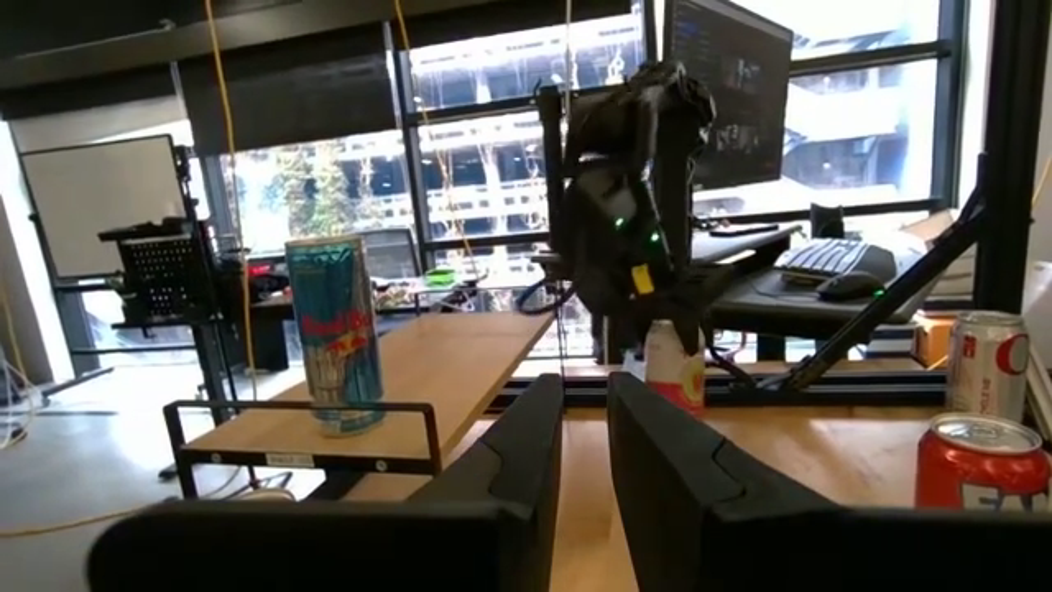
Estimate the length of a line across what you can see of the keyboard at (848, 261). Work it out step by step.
Real size ≈ 23.6 cm
Edge pixels: (776, 261), (895, 261)
Size in pixels = 895 − 776 = 119 px
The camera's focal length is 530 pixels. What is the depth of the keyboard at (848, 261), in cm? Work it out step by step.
Depth = focal length × real size ÷ size in pixels = 530 × 23.6 ÷ 119 = 105.1 cm
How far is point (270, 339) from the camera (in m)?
2.87
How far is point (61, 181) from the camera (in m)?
3.29
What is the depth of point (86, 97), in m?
3.49
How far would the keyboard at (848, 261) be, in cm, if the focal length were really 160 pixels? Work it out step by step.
Depth = focal length × real size ÷ size in pixels = 160 × 23.6 ÷ 119 = 31.7 cm
